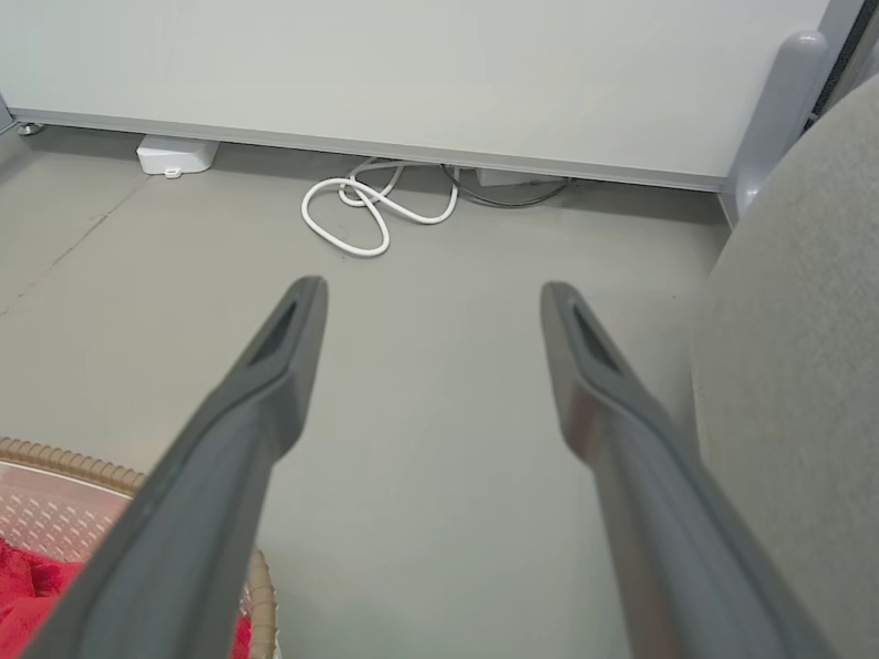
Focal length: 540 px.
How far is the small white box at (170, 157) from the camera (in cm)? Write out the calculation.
Physical size ≈ 10.0 cm
Edge pixels: (137, 154), (213, 161)
Size in pixels = √((213 − 137)² + (161 − 154)²) = 76 px
Distance = focal length × physical size ÷ size in pixels = 540 × 10.0 ÷ 76 = 71.1 cm
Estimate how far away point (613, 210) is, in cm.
68.6
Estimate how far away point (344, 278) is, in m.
0.600
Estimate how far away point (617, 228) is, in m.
0.663
